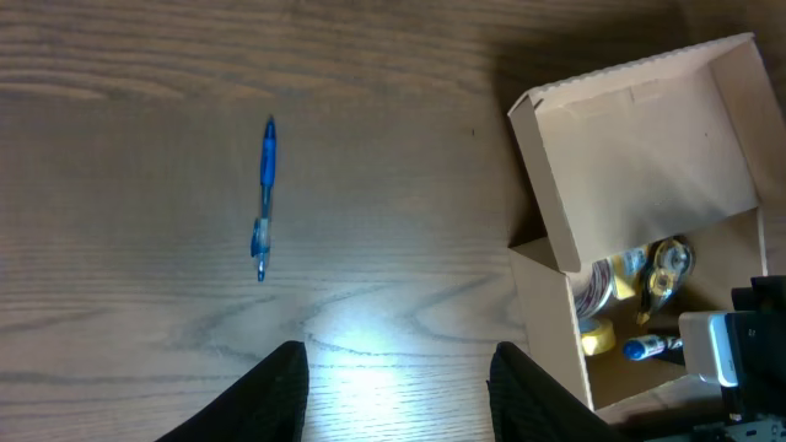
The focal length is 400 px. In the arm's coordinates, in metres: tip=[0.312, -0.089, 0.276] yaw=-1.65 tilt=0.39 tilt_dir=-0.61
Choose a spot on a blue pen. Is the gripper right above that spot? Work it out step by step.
Blue pen: at (260, 237)
Spot straight below the gripper: (332, 219)
Error right in the picture: about -0.064 m
Error up in the picture: about -0.015 m
Picture right, in the arm's axes = (cos(yaw), sin(yaw)) = (cos(-1.65), sin(-1.65)) = (-0.079, -0.997)
Picture up, in the arm's axes = (-sin(yaw), cos(yaw)) = (0.997, -0.079)
Move = error right * picture right + error up * picture up = -0.064 * (-0.079, -0.997) + (-0.015) * (0.997, -0.079) = (-0.010, 0.065) m
Goal = tip + move = (0.312, -0.089) + (-0.010, 0.065) = (0.302, -0.024) m
Length of the move = sqrt((-0.010)^2 + 0.065^2) = 0.066 m
Lined up (within 0.02 m)? 0.066 >= 0.02, so no
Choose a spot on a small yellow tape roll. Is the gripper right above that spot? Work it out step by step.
Small yellow tape roll: at (598, 339)
Spot straight below the gripper: (332, 219)
Error right in the picture: about 0.256 m
Error up in the picture: about -0.117 m
Picture right, in the arm's axes = (cos(yaw), sin(yaw)) = (cos(-1.65), sin(-1.65)) = (-0.079, -0.997)
Picture up, in the arm's axes = (-sin(yaw), cos(yaw)) = (0.997, -0.079)
Move = error right * picture right + error up * picture up = 0.256 * (-0.079, -0.997) + (-0.117) * (0.997, -0.079) = (-0.137, -0.246) m
Goal = tip + move = (0.312, -0.089) + (-0.137, -0.246) = (0.175, -0.335) m
Length of the move = sqrt((-0.137)^2 + (-0.246)^2) = 0.282 m
Lined up (within 0.02 m)? 0.282 >= 0.02, so no
